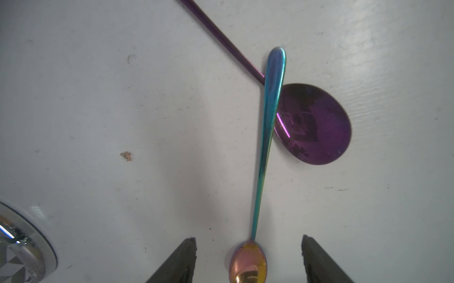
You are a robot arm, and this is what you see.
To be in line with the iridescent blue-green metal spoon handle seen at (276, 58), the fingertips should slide 2.1 cm right.
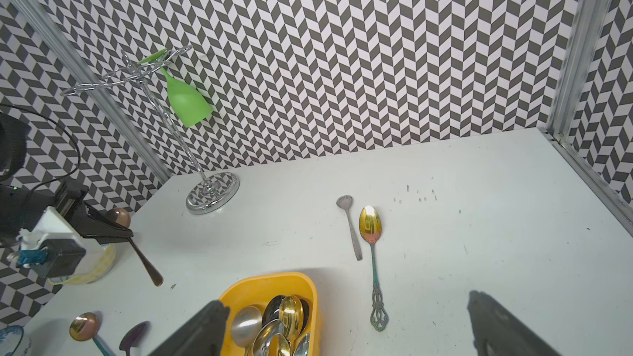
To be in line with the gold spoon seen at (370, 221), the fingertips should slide 6.5 cm right.
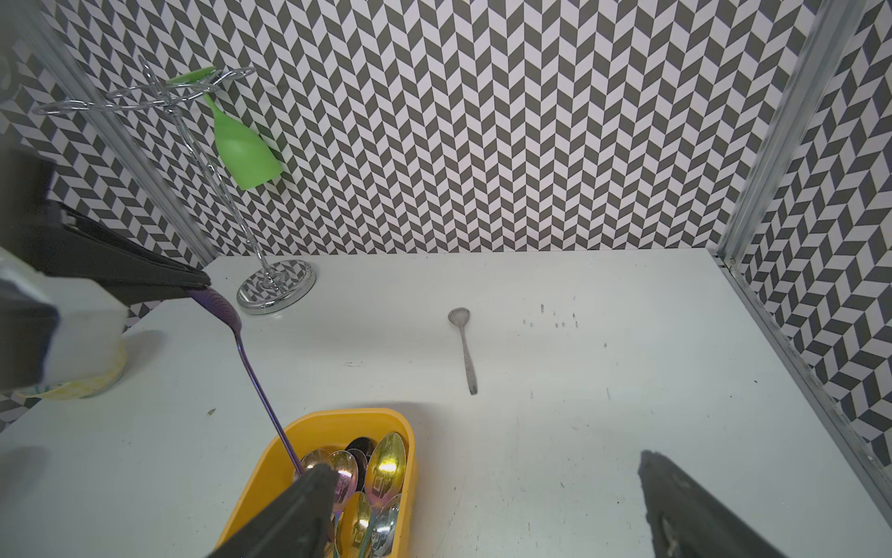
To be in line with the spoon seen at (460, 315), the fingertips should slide 2.0 cm left.
